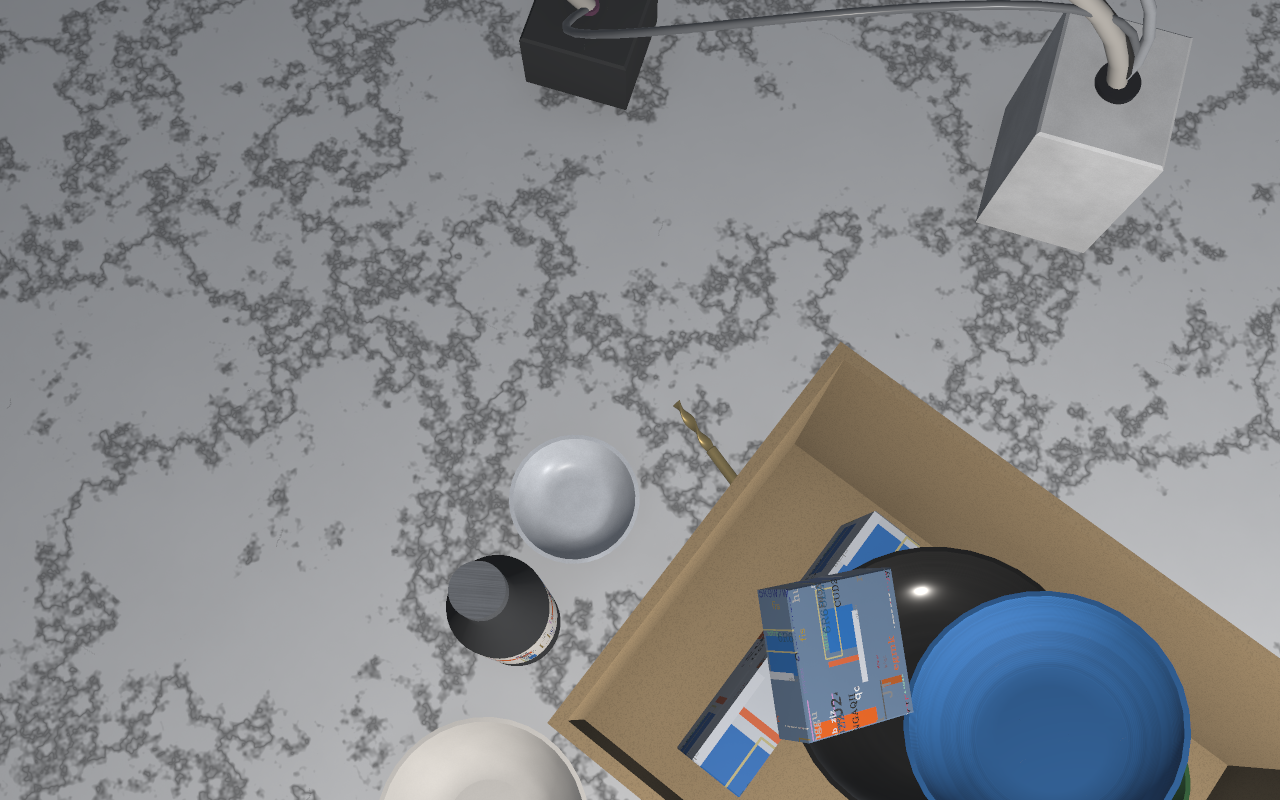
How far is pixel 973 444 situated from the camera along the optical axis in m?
0.67

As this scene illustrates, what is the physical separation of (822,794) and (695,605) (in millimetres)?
152

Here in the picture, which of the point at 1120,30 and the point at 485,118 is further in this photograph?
the point at 485,118

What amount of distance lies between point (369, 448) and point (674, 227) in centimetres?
28.2

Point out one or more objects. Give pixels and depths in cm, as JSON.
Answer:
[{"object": "bottle", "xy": [502, 610], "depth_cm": 65.4}, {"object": "bowl", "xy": [1046, 706], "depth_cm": 68.1}]

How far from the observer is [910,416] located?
0.68 metres

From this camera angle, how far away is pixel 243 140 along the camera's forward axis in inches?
37.43

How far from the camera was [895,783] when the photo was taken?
28.11 inches

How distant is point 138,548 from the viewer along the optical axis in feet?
2.86

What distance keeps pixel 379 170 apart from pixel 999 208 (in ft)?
1.54

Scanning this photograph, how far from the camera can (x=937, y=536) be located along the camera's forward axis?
2.765ft

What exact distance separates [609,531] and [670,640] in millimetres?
87

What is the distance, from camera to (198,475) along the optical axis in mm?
885

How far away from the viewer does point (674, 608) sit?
0.86 m

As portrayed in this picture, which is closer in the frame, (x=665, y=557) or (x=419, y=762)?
(x=419, y=762)

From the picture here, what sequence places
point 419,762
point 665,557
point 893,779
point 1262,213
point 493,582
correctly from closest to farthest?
point 493,582
point 893,779
point 419,762
point 665,557
point 1262,213

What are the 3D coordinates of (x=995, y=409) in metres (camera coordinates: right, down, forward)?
(0.261, 0.007, 0.900)

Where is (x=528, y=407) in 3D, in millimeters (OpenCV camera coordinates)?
(-82, 5, 898)
